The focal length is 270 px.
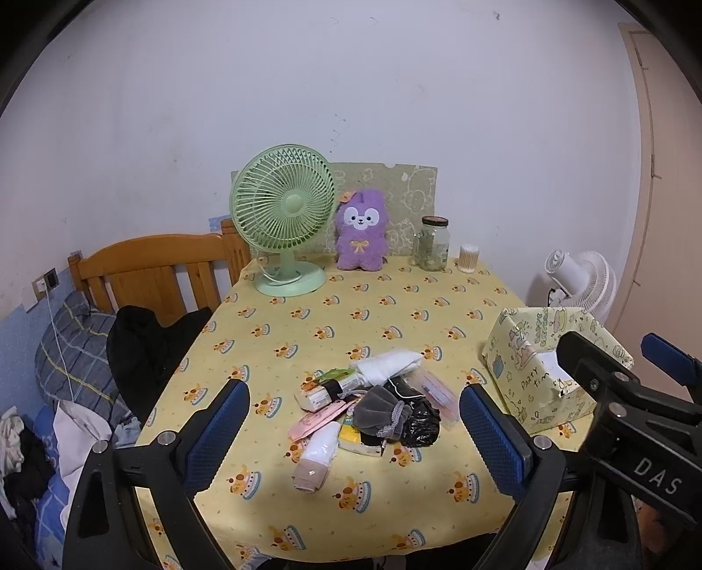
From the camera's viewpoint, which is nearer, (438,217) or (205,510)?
(205,510)

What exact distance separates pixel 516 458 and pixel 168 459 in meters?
0.10

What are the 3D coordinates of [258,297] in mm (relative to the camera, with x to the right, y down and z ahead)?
(-218, -20, 591)

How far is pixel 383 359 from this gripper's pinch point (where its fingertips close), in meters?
0.22

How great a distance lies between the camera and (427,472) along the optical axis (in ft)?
0.81

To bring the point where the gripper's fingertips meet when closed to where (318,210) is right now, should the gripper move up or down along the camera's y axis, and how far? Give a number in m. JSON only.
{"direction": "up", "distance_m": 0.227}

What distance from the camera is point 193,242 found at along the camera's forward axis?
2.397 ft

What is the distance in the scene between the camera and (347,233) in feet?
2.25

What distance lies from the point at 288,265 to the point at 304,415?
15.77 inches

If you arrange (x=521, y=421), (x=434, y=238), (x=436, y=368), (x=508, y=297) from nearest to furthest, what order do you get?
1. (x=521, y=421)
2. (x=436, y=368)
3. (x=508, y=297)
4. (x=434, y=238)

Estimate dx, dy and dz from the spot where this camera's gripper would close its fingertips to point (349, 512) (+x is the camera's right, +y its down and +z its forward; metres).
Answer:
(-0.004, 0.167, 0.078)

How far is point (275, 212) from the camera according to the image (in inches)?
17.97

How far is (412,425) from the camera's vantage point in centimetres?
27.5

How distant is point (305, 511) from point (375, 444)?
10.4 cm

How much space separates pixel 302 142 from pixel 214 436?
75.6 centimetres

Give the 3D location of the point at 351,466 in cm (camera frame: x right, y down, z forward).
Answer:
(-0.2, 17.4, 25.8)

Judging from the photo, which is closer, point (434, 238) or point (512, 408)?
point (512, 408)

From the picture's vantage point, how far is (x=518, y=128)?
0.60 meters

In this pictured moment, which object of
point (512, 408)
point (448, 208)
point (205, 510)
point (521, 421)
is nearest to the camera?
point (205, 510)

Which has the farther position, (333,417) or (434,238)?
(434,238)

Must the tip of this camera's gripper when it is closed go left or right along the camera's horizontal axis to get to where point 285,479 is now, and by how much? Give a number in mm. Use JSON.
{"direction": "left", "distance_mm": 72}

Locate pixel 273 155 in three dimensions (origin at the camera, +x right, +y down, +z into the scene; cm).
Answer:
(-14.2, -26.9, 41.2)

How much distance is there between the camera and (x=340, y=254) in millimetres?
711

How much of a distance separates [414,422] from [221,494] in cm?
23.0

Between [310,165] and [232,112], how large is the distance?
408 millimetres

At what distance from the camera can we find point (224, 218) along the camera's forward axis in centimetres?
72.6

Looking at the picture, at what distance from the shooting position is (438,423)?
0.913 feet
